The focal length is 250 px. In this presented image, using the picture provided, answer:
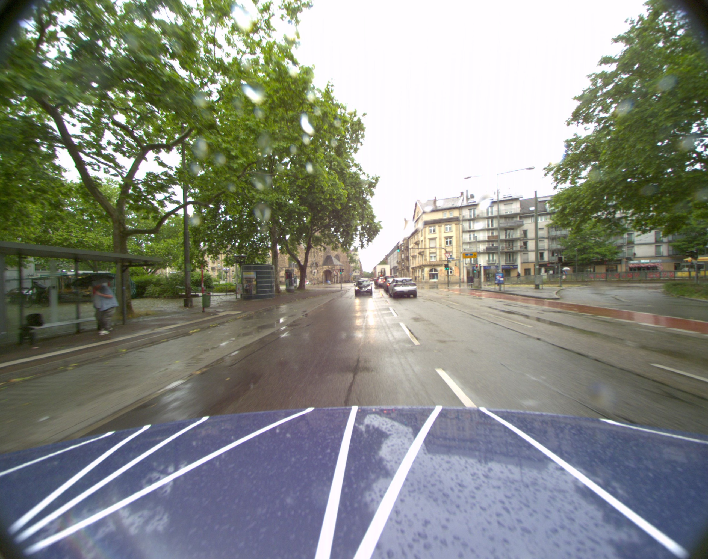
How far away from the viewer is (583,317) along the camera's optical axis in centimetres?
926

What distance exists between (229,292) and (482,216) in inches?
2228

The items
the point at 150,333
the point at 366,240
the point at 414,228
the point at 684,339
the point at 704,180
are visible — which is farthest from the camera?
the point at 414,228

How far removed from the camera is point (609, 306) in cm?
1222

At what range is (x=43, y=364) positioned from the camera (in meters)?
5.28

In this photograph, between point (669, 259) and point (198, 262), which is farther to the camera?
point (669, 259)

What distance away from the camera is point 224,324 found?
1067 cm

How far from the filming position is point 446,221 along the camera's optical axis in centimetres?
6237

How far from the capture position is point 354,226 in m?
32.2

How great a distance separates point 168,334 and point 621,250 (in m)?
74.9

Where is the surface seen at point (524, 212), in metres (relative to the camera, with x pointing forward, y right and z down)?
(54.79, 37.24, -15.44)

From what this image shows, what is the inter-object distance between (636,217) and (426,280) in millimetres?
44337

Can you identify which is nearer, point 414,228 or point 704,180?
point 704,180

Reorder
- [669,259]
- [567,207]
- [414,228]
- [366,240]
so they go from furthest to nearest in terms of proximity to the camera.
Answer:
[414,228] > [669,259] > [366,240] > [567,207]

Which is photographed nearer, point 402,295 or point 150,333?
point 150,333

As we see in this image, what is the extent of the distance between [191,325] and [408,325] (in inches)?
331

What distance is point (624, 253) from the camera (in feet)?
164

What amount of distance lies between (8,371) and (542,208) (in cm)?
7564

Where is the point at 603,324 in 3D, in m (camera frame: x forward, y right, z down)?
(7.90, 7.88, 1.34)

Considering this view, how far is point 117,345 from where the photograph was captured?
692cm

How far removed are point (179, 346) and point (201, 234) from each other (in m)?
15.7

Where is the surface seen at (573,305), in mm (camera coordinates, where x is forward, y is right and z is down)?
(12635, 11073, 1187)

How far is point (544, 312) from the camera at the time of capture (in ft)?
35.3
